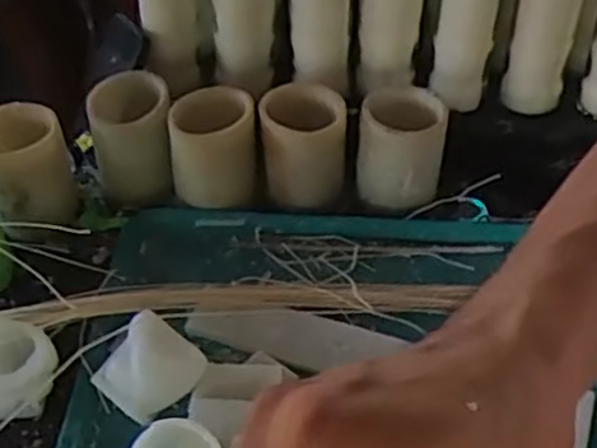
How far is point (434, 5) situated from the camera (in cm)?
81.1

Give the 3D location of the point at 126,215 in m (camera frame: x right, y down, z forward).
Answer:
(-0.186, -0.009, 0.842)

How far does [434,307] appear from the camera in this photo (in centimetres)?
72.6

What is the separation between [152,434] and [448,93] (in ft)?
1.588

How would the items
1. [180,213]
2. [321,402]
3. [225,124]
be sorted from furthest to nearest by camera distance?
[180,213] > [225,124] > [321,402]

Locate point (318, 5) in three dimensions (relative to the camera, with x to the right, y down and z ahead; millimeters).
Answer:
(22, -234, 835)

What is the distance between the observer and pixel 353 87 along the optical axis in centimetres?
85.6

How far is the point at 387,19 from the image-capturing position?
81.0cm

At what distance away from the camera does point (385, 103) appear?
78.1cm

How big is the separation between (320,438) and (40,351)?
510 millimetres

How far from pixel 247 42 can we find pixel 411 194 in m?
0.244

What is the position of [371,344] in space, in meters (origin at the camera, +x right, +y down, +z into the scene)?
(0.065, 0.107, 0.695)

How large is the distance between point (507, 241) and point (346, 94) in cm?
23.8

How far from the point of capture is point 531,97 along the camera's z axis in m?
0.845

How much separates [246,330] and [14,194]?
292 mm

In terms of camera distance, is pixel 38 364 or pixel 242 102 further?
pixel 242 102

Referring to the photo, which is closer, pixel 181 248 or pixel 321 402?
pixel 321 402

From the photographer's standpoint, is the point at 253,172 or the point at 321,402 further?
the point at 253,172

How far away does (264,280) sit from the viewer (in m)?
0.742

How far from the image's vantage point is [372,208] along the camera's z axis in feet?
2.684

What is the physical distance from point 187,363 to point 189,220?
210 millimetres

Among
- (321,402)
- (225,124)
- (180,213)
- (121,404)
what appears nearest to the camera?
(321,402)

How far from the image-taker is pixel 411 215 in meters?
0.808
